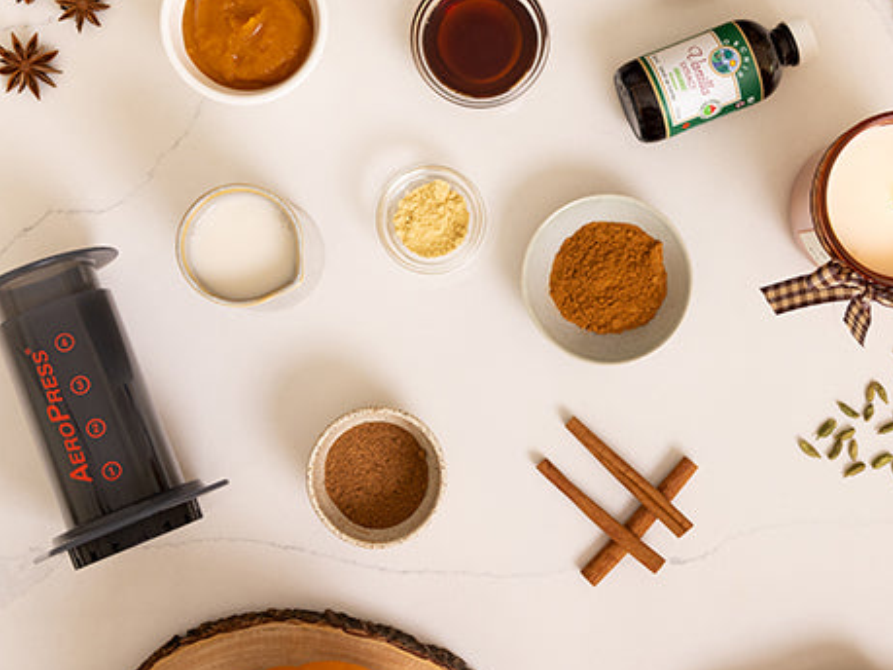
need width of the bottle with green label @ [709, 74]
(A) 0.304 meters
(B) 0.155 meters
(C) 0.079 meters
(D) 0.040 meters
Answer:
D
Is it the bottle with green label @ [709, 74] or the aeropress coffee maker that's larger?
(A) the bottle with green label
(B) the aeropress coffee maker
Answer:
B
